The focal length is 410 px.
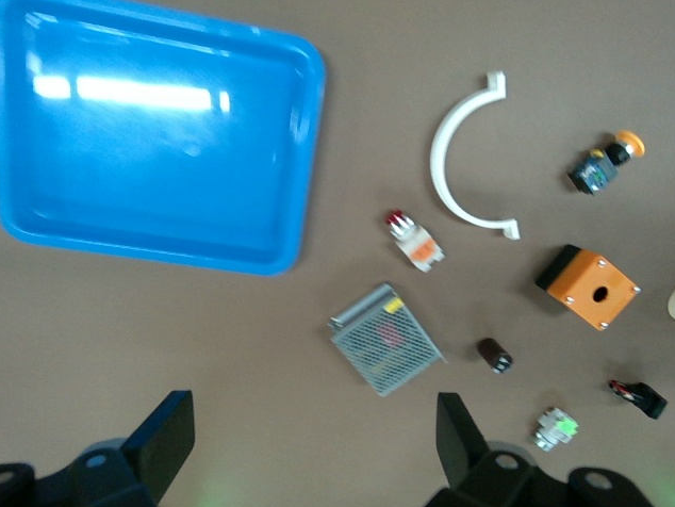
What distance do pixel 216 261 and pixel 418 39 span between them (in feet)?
1.125

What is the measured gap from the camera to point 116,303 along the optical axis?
1.701 feet

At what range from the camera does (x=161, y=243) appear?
488mm

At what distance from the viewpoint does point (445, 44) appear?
1.540 ft

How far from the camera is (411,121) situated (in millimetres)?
489

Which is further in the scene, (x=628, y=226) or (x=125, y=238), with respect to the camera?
(x=628, y=226)

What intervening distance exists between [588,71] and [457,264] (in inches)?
10.94

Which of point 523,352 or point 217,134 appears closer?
point 217,134

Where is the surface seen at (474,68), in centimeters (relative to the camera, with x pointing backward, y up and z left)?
(-47.9, 21.5, -15.9)

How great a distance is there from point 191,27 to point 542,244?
0.491 metres

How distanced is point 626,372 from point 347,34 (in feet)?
2.046

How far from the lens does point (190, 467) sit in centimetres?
59.6

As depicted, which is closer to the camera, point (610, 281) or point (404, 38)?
point (404, 38)

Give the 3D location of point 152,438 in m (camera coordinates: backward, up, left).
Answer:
(-0.118, -0.053, 0.053)

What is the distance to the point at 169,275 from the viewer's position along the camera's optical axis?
1.690 feet

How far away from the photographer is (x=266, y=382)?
568mm

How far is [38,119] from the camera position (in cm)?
45.4
